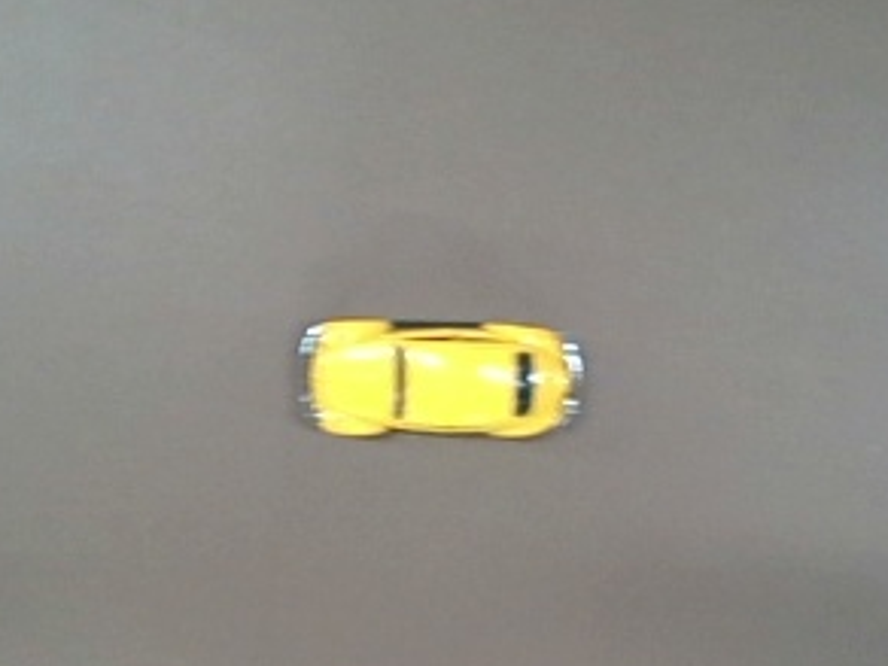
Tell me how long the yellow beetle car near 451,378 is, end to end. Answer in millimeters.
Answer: Best guess, 114 mm.
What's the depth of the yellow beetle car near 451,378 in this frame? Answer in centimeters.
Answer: Estimated at 46.5 cm.
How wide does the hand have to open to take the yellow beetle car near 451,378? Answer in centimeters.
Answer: About 4.4 cm.
